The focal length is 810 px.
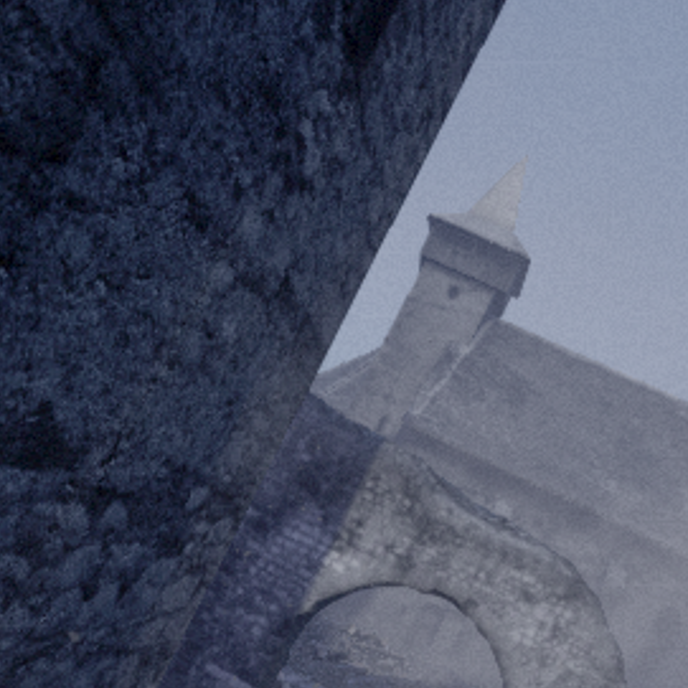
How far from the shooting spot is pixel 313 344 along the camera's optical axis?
4.41 m

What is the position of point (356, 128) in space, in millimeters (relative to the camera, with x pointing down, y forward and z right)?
(-905, 3635, 72)

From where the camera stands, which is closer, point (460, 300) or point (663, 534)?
point (663, 534)

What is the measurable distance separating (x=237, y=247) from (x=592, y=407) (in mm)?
29338

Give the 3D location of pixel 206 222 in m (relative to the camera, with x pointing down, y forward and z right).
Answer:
(-0.37, 2.71, -0.43)

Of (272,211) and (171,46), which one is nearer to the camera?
(171,46)

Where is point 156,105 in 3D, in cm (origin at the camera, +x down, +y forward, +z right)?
(-59, 219, -46)

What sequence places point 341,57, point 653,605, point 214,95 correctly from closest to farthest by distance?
point 214,95 → point 341,57 → point 653,605

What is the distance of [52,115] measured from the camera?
186cm

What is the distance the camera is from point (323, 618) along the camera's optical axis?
23592mm

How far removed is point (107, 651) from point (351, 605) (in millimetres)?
24797

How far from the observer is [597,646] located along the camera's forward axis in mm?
8681

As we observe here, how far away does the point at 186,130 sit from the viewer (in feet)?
7.80

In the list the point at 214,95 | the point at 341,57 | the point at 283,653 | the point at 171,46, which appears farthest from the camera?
the point at 283,653

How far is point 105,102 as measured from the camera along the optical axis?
2005 millimetres

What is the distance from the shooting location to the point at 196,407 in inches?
129

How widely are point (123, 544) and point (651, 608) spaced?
86.7 feet

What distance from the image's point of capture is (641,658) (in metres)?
25.6

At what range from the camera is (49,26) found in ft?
5.75

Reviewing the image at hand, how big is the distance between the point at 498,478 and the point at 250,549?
18955 millimetres

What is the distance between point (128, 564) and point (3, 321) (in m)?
1.61

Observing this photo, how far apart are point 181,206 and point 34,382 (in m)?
0.68
